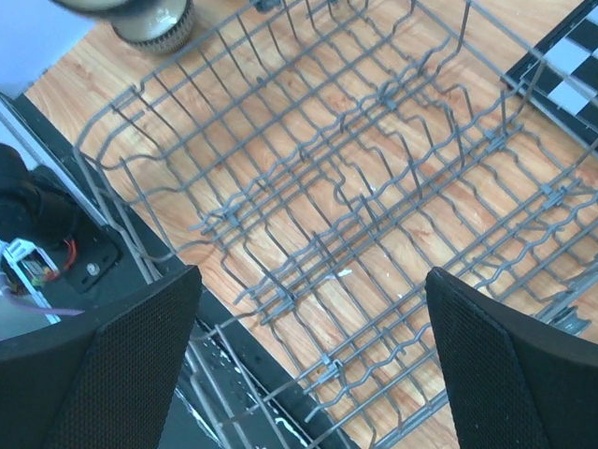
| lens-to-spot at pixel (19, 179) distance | 43 centimetres. |
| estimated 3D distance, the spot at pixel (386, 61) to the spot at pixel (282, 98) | 14 centimetres. |
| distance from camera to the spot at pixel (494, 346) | 9 centimetres. |
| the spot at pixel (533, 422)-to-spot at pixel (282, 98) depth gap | 45 centimetres. |
